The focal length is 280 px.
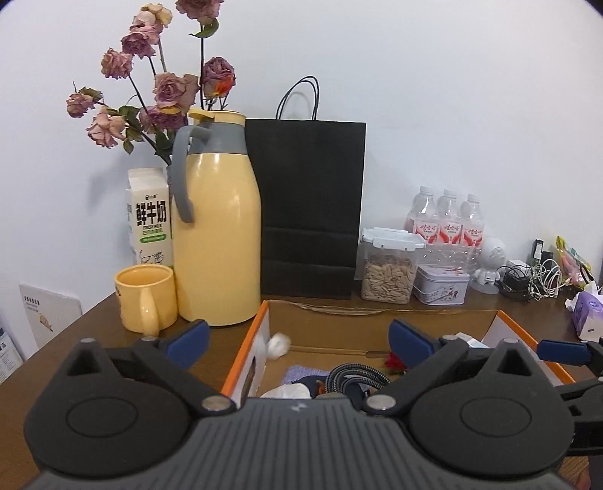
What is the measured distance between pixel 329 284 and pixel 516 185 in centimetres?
56.5

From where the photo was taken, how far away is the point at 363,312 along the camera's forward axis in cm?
33.1

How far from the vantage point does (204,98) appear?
15.66 inches

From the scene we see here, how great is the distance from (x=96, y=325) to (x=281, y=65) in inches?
24.43

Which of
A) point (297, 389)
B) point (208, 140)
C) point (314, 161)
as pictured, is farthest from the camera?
point (314, 161)

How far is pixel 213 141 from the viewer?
35.1cm

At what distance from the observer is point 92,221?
62.6cm

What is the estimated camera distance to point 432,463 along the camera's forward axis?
3.8 cm

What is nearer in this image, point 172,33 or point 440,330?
point 440,330

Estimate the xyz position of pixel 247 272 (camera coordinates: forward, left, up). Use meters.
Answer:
(0.408, 0.077, -0.030)

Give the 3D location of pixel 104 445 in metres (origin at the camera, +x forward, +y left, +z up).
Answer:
(0.036, 0.039, -0.039)

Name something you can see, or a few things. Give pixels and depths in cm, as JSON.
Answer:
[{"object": "black paper bag", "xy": [310, 203], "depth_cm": 49.2}, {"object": "yellow jug", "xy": [216, 241], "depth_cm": 36.8}, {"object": "yellow mug", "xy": [146, 297], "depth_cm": 32.1}, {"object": "cardboard box", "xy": [377, 320], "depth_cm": 33.4}, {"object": "milk carton", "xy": [149, 215], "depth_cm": 44.2}, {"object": "small tin", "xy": [441, 284], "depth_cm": 49.5}]

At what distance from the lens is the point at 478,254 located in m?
0.564

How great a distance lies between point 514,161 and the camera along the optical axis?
1.785 feet

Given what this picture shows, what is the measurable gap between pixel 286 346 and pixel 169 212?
319 mm

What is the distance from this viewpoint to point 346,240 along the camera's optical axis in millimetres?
499

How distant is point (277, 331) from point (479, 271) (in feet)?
1.741

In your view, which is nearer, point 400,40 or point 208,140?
point 208,140
